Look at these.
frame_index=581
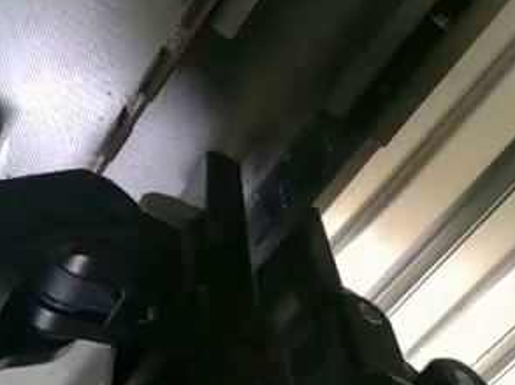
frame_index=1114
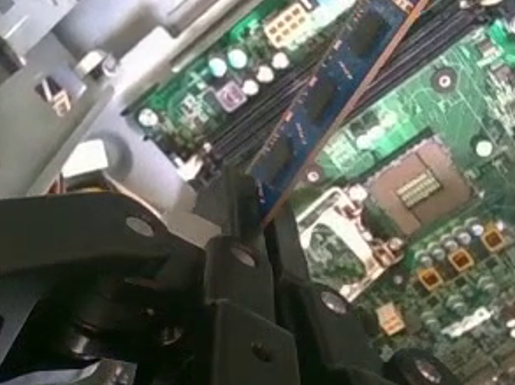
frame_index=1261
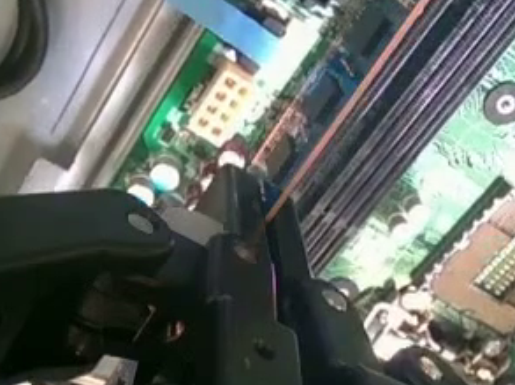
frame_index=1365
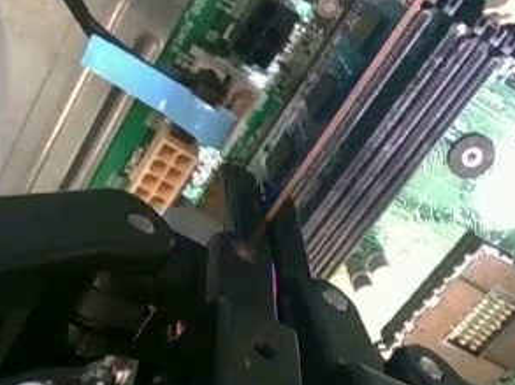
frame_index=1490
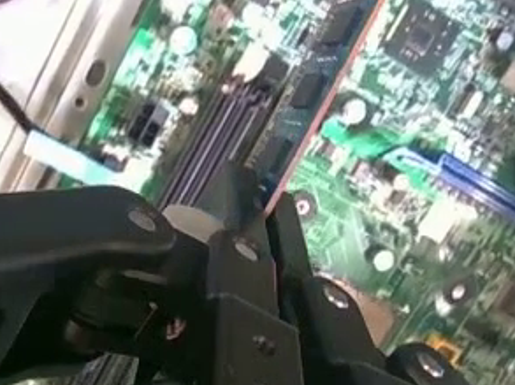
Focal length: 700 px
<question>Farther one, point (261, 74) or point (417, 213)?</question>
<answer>point (417, 213)</answer>
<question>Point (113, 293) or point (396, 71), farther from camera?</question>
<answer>point (396, 71)</answer>
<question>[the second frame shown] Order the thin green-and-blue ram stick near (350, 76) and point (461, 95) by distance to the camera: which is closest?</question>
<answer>the thin green-and-blue ram stick near (350, 76)</answer>
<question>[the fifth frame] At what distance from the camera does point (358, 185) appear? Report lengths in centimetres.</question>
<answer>around 26 cm</answer>
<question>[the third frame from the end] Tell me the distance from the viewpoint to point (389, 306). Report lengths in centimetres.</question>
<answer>around 22 cm</answer>
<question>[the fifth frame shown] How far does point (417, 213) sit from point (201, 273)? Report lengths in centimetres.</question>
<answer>around 17 cm</answer>
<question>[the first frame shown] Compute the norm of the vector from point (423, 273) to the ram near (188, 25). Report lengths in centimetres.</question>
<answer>around 9 cm</answer>
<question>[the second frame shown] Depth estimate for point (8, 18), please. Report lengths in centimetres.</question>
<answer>around 27 cm</answer>
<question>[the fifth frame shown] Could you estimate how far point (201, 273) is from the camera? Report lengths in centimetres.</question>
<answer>around 11 cm</answer>
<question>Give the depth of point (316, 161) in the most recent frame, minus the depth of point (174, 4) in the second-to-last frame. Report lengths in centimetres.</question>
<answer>8 cm</answer>
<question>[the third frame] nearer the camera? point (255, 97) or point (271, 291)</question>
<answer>point (271, 291)</answer>
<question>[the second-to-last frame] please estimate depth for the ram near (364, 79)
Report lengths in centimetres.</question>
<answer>around 16 cm</answer>
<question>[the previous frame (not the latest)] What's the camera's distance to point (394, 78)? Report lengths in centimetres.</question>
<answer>around 16 cm</answer>
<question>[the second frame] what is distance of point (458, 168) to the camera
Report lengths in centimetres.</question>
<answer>around 34 cm</answer>
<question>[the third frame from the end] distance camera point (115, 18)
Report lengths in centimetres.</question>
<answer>around 19 cm</answer>
